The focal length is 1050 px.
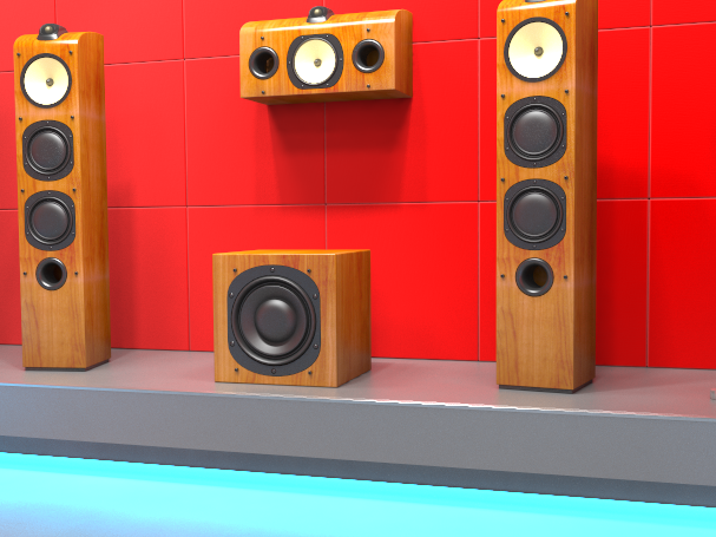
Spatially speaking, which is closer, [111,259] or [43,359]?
[43,359]

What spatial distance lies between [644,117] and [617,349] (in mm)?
691

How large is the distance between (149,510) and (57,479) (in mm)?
430

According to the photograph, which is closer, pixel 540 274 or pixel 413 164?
pixel 540 274

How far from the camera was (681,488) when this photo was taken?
2594 millimetres

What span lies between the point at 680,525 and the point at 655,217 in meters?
1.05

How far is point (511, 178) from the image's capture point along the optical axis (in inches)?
108

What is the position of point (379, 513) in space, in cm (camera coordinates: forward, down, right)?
(249, 59, 5)

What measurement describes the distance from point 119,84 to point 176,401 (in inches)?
54.0

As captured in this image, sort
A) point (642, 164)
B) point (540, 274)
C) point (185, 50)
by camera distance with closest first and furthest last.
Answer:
point (540, 274), point (642, 164), point (185, 50)

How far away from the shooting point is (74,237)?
10.1 ft

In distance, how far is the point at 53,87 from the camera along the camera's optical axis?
3.10m

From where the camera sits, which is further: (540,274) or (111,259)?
(111,259)

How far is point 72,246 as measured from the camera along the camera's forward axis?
10.1 feet

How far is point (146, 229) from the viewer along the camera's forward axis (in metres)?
3.61

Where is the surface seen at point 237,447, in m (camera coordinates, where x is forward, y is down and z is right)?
(2.70, 0.47, -0.31)

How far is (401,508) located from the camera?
2545 mm

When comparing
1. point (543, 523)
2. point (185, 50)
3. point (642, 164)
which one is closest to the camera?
point (543, 523)

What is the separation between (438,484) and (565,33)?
3.92 feet

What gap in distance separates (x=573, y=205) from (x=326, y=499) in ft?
3.17

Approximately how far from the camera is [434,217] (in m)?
3.33

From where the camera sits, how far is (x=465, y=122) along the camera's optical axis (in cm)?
329

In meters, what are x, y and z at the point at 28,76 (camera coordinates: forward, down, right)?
(3.09, -0.58, -0.99)
